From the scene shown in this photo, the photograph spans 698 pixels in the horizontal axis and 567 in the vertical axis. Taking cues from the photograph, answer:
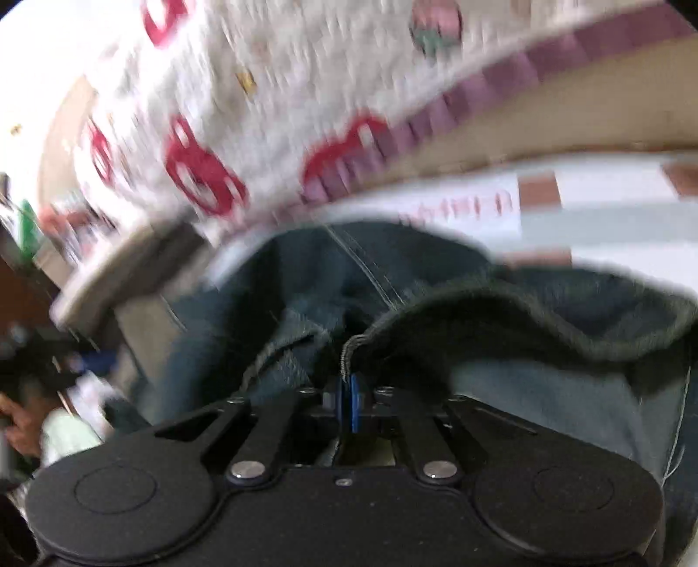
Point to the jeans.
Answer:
[314, 279]

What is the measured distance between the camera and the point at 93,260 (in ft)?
1.602

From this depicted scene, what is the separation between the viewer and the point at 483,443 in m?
0.063

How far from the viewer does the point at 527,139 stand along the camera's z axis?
12.00 inches

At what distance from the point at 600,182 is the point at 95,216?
49.30 inches

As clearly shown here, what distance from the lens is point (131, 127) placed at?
0.554m

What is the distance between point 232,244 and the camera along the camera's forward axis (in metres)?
0.659

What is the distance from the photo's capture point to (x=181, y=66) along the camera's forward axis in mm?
387

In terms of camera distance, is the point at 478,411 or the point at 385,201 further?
the point at 385,201

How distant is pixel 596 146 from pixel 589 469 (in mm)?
395

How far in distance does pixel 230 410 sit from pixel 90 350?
1.776ft

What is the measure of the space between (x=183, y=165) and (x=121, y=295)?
0.955 feet

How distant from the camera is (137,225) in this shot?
529mm

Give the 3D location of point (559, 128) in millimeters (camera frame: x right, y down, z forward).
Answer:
(246, -198, 272)

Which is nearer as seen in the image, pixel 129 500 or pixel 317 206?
pixel 129 500

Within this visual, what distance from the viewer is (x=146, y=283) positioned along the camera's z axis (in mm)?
519

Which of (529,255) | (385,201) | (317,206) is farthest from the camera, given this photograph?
(317,206)

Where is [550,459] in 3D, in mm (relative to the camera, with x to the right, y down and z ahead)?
(44, 34, 53)
